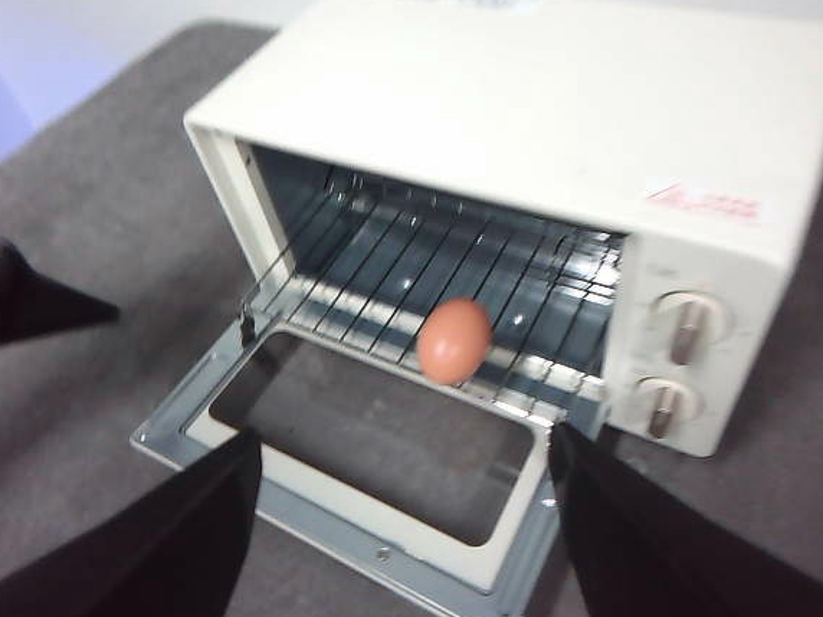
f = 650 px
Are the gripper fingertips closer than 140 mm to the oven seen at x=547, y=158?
No.
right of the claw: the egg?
Yes.
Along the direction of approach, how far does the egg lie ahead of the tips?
269 mm.
